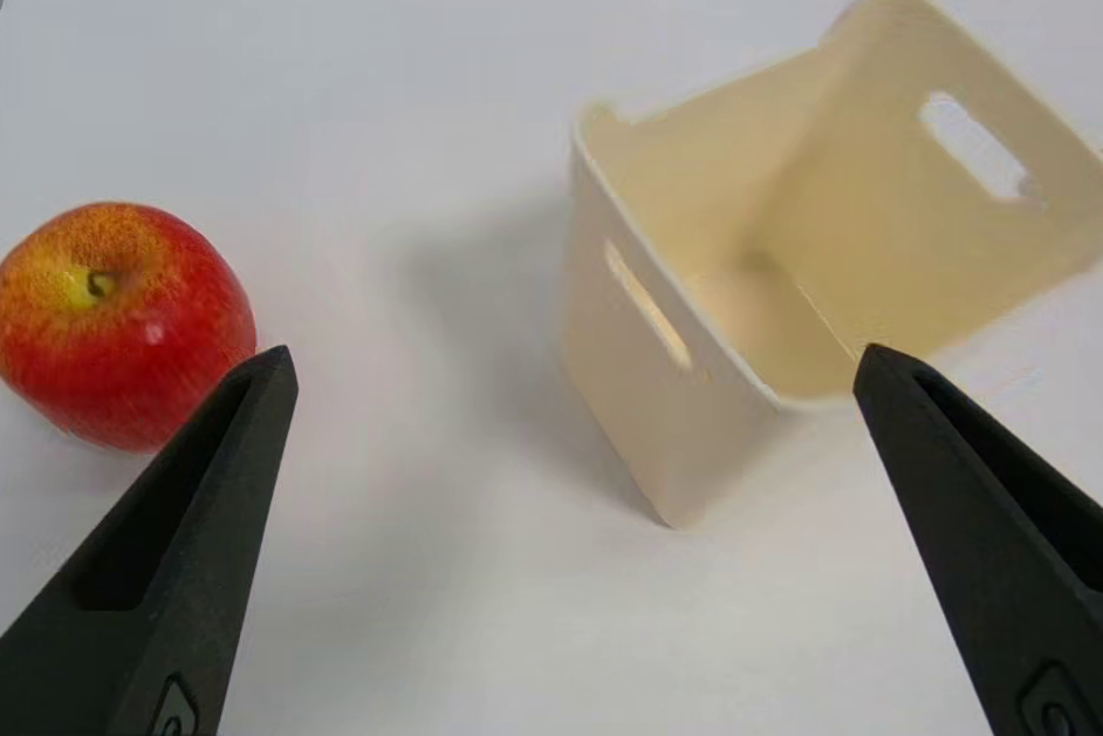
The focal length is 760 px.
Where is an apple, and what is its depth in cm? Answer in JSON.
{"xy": [115, 321], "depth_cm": 22.4}
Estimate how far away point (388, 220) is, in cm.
32.7
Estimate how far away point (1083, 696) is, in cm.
7.3
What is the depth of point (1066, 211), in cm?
19.9
